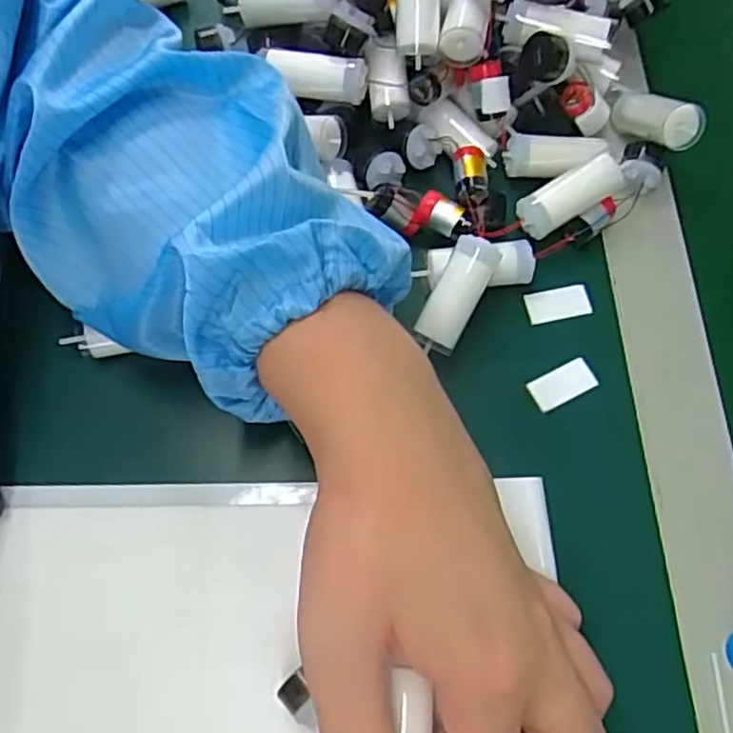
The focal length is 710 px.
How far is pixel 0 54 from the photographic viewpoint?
24.0 centimetres

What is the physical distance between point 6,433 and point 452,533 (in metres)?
0.201

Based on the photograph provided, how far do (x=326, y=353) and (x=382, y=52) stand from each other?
0.178 metres

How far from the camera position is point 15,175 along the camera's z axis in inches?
10.50

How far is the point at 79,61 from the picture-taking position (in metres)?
0.258

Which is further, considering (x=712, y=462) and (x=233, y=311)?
(x=712, y=462)

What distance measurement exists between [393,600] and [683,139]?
0.254 metres

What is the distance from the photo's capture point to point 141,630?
0.291m

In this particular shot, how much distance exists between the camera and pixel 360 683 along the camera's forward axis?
0.699 feet

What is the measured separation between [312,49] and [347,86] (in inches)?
1.18

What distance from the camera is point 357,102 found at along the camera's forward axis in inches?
13.65

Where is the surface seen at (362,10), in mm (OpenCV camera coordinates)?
(-2, -165, 327)

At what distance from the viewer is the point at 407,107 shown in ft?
1.137

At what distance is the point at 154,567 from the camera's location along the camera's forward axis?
0.297m

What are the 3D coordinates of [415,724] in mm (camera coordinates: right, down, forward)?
(17, 128, 251)

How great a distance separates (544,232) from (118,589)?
9.83 inches

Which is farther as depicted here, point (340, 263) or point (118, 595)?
point (118, 595)

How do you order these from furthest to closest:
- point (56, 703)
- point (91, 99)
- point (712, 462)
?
1. point (712, 462)
2. point (56, 703)
3. point (91, 99)

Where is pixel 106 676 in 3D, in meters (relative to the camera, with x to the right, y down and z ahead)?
(-0.105, 0.125, 0.285)

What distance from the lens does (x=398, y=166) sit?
344mm

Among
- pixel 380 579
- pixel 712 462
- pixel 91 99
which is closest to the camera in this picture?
pixel 380 579

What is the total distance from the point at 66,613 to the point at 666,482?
0.265m

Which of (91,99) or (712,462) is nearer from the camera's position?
(91,99)
